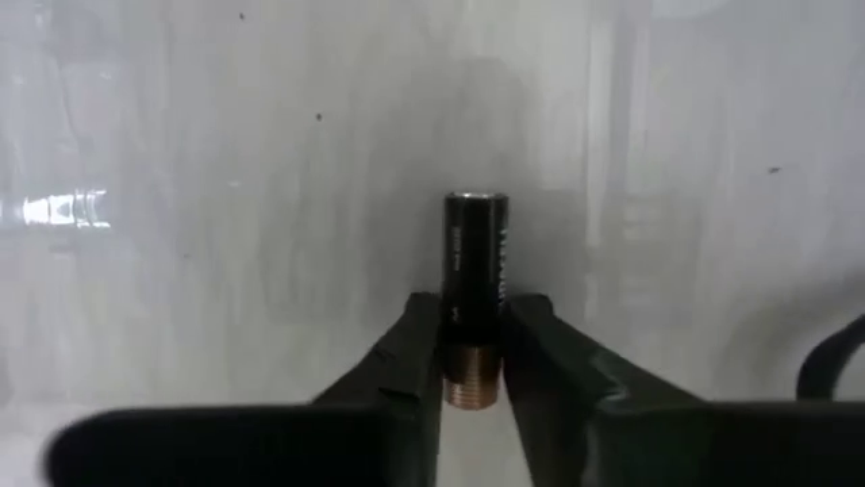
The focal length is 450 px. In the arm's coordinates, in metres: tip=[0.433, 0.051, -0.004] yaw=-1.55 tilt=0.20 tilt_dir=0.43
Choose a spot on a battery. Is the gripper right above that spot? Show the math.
Battery: at (476, 254)
Where the gripper would land: (475, 318)
Offset right in the picture ≈ 0.000 m
Offset up in the picture ≈ 0.018 m
Picture right, in the arm's axes = (cos(yaw), sin(yaw)) = (cos(-1.55), sin(-1.55)) = (0.021, -1.000)
Picture up, in the arm's axes = (-sin(yaw), cos(yaw)) = (1.000, 0.021)
Move = offset right × picture right + offset up × picture up = 0.000 × (0.021, -1.000) + 0.018 × (1.000, 0.021) = (0.018, 0.000) m
Target = tip + move = (0.433, 0.051) + (0.018, 0.000) = (0.451, 0.051) m
Length of the move = √(0.018² + 0.000²) = 0.018 m
Lined up (within 0.02 m)? 0.018 < 0.02, so yes
